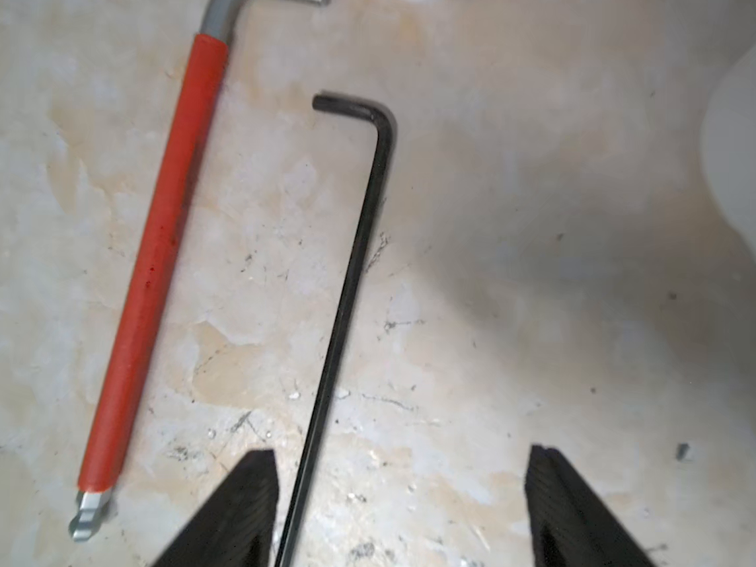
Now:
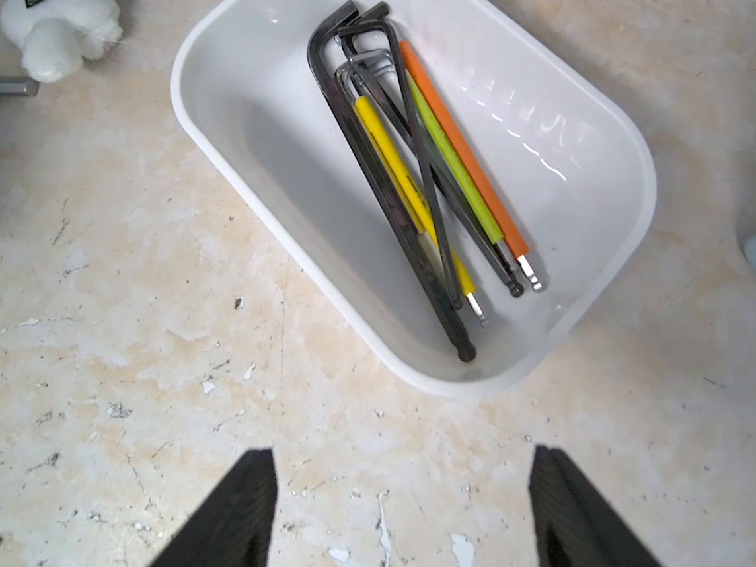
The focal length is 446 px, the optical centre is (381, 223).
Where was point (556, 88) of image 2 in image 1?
out of view
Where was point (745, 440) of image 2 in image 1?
out of view
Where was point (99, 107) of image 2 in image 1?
[436, 44]
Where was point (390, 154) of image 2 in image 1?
out of view
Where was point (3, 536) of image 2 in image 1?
out of view
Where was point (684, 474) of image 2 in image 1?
out of view
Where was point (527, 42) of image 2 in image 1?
out of view
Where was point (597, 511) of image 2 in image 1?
on the gripper
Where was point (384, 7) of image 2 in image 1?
out of view
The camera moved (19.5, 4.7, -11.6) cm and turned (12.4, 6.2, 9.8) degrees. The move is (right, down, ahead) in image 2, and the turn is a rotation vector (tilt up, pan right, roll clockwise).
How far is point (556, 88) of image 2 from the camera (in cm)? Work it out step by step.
Match in image 1: out of view, so can't triangulate
Depth by eye ≈ 24.2 cm
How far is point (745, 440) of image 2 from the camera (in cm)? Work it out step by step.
Match in image 1: out of view, so can't triangulate
Depth by eye ≈ 23.4 cm
